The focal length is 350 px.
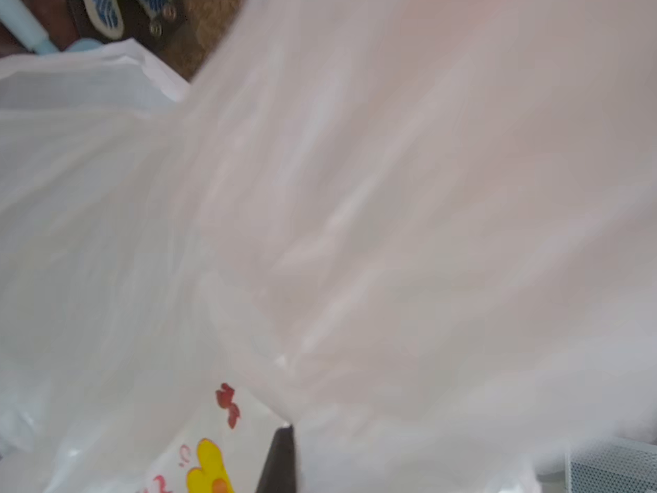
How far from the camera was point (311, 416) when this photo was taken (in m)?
0.09

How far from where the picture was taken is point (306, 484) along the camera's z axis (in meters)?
0.07

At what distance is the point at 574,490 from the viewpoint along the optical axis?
65.2 cm

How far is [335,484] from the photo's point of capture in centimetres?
7.2

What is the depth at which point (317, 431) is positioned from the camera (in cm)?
8.7

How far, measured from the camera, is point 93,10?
0.26 metres

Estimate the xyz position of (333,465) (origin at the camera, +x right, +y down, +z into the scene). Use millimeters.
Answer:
(1, 44, 75)

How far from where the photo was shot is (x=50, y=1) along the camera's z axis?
0.25 m

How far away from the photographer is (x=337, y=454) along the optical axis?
0.08 m

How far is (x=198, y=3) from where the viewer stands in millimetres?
242
